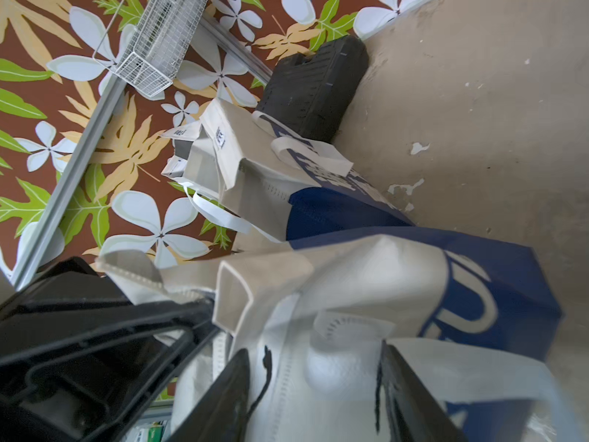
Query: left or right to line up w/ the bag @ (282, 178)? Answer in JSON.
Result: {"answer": "left"}
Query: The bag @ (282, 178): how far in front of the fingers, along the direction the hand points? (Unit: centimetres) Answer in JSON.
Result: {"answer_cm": 17.2}
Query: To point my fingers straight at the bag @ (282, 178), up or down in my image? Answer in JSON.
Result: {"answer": "up"}
